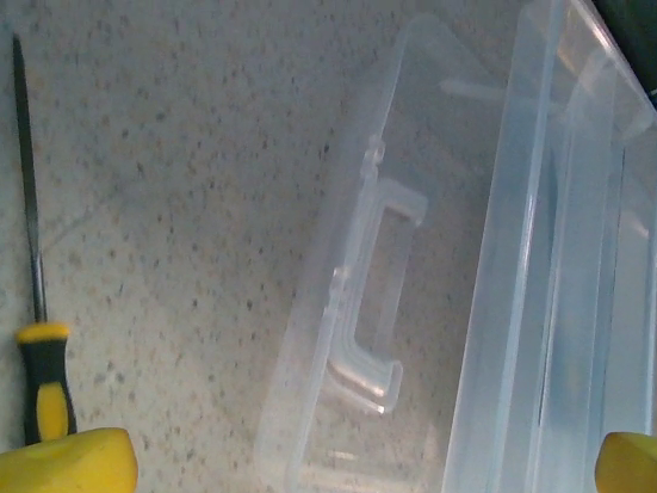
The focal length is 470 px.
I need the moulded carrying handle at <372, 375> at the screwdriver at <49, 412>. Do I move it left or right in the picture?
left

With respect to the moulded carrying handle at <372, 375>, where is the screwdriver at <49, 412> in depth from the camera: closer or farther?
closer

